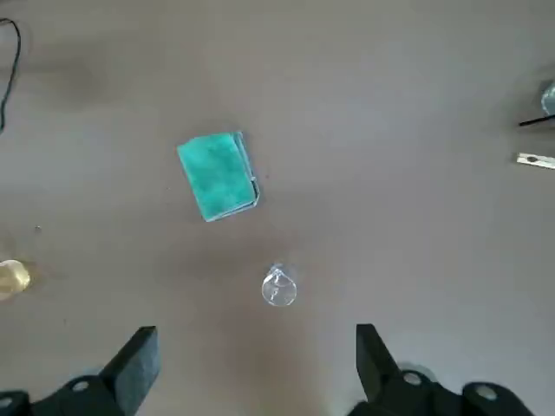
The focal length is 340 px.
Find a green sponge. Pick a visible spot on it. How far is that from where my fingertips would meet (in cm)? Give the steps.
Where the fingertips would meet: at (260, 327), depth ≈ 15.6 cm
Green sponge: at (214, 159), depth ≈ 59.8 cm
Forward = object depth - fingertip depth = 59.8 - 15.6 = 44.2 cm
Right of the fingertips ≈ -10.5 cm
Down from the fingertips ≈ -14.3 cm
Total distance = √(forward² + right² + down²) = √(44.2² + (-10.5)² + (-14.3)²) = 47.6 cm
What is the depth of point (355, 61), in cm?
57.2
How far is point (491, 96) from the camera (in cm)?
56.6
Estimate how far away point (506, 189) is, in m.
0.590
